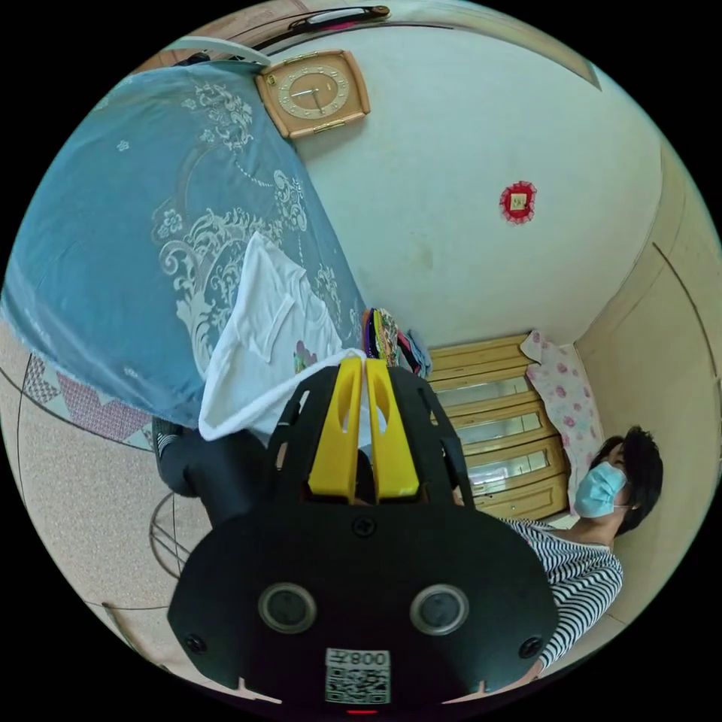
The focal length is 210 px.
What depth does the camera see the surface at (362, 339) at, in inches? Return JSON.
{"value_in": 82.2}
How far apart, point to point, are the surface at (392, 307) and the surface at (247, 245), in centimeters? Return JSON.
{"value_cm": 220.4}
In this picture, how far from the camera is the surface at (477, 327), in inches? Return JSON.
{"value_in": 118.2}
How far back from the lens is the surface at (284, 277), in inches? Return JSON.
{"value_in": 32.6}
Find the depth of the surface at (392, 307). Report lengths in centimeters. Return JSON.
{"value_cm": 263.2}
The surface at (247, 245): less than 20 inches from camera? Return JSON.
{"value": false}
